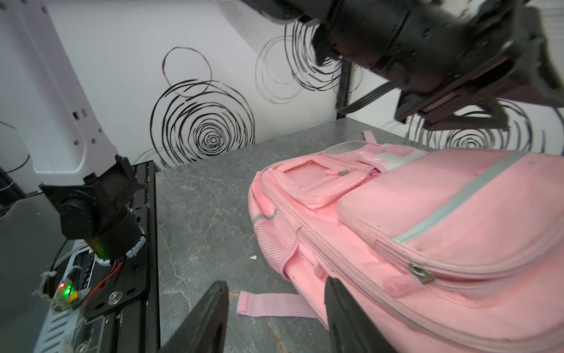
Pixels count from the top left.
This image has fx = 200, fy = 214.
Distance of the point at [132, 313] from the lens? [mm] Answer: Roughly 254 mm.
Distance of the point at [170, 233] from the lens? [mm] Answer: Roughly 360 mm.
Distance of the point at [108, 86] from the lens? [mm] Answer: Roughly 472 mm.
